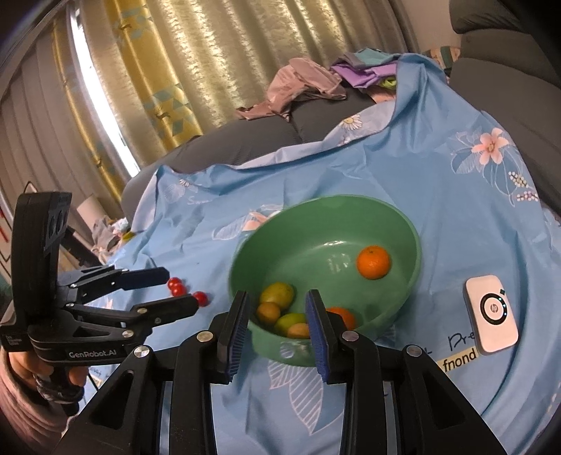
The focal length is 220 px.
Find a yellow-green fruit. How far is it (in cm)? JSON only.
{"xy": [279, 294], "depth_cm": 25.0}
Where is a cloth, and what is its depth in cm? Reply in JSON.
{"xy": [302, 79], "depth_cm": 52.0}
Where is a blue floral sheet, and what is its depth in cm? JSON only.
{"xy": [421, 152], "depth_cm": 45.2}
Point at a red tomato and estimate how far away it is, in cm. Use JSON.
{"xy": [203, 302], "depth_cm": 31.4}
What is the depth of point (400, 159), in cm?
46.3
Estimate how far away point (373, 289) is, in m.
0.232
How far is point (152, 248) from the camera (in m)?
0.541
